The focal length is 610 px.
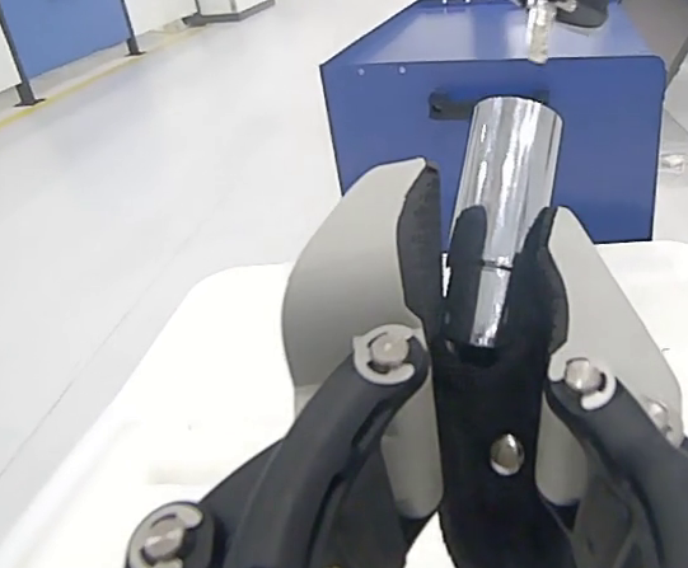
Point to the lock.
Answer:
(511, 153)

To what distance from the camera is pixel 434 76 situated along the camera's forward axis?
694 millimetres

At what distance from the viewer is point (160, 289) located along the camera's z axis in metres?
2.00

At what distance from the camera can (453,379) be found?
0.12 metres

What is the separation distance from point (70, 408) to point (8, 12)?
344.4 centimetres

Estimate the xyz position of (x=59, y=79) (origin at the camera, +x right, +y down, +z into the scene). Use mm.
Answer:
(-2070, -1510, 4864)

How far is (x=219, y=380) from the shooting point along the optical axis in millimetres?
604

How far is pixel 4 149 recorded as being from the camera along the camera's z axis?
3.46 metres

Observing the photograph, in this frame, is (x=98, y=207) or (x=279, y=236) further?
(x=98, y=207)

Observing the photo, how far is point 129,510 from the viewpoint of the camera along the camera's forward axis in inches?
17.67

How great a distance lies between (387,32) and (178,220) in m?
1.63

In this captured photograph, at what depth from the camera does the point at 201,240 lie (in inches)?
87.92

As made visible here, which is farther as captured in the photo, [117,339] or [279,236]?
[279,236]

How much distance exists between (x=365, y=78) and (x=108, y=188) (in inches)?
89.42

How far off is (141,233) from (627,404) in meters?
2.40

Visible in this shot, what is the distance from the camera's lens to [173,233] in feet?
7.60

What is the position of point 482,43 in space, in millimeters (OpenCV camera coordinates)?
(178, -319, 770)

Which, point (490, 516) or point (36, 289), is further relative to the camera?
point (36, 289)
